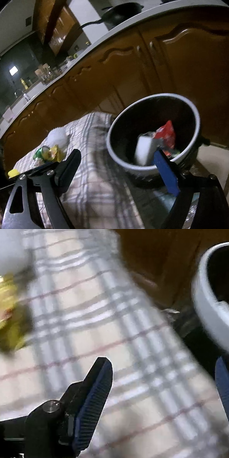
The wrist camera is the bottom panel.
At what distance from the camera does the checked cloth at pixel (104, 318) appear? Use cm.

approximately 21.8 cm

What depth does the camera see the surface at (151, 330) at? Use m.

approximately 0.206 m

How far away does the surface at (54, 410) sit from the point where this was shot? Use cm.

approximately 8.4 cm

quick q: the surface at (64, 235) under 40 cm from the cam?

yep

